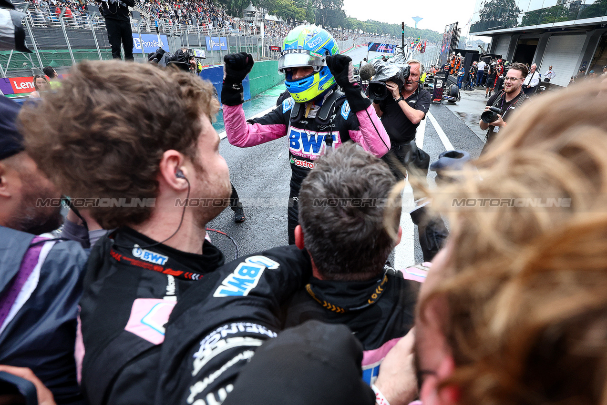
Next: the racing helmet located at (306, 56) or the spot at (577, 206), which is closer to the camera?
The spot at (577, 206)

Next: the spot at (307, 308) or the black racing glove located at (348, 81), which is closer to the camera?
The spot at (307, 308)

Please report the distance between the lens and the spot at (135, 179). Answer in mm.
About 756 mm

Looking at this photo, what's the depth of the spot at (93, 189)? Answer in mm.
About 751 mm

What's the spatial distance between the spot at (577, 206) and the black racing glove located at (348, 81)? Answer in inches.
About 37.7 in

